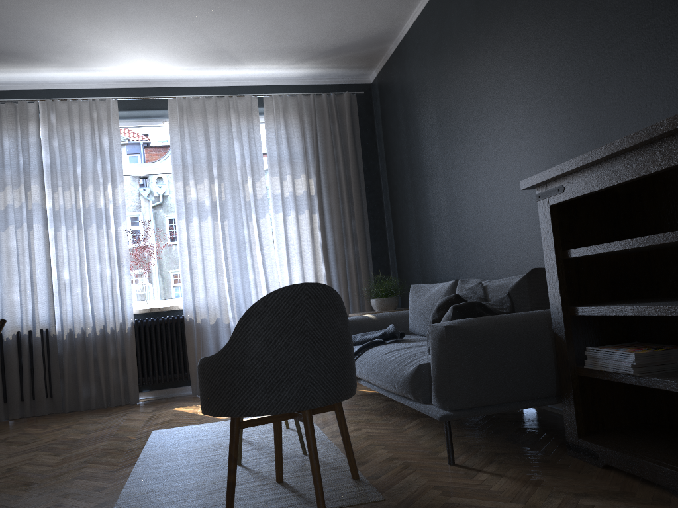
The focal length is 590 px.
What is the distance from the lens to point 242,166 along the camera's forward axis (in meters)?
5.53

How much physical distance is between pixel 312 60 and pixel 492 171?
253 cm

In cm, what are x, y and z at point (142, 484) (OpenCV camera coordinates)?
(-88, 99, 263)

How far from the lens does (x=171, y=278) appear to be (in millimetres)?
5737

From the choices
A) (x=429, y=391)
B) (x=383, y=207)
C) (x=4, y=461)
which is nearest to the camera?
(x=429, y=391)

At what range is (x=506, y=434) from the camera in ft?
9.41

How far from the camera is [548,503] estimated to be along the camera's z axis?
1936 mm

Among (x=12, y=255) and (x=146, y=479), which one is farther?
(x=12, y=255)

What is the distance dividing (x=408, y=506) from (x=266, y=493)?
0.61m

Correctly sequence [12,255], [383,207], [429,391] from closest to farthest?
[429,391]
[12,255]
[383,207]

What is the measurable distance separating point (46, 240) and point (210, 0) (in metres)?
2.51

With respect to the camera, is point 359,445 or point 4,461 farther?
point 4,461

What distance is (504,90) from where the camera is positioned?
3.51 metres

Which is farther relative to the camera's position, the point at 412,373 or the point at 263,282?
the point at 263,282

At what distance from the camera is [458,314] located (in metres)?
2.65

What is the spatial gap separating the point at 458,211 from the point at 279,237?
1943mm

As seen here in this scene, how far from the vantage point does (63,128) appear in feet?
17.3

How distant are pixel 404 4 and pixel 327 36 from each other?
76 cm

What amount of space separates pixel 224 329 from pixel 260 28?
2620 millimetres

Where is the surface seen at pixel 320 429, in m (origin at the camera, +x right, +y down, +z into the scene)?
(-0.11, 0.96, 3.39)

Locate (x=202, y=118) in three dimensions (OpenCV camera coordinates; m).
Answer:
(-1.29, -1.36, 5.53)

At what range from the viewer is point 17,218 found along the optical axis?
5131 millimetres

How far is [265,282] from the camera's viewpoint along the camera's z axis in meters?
5.52
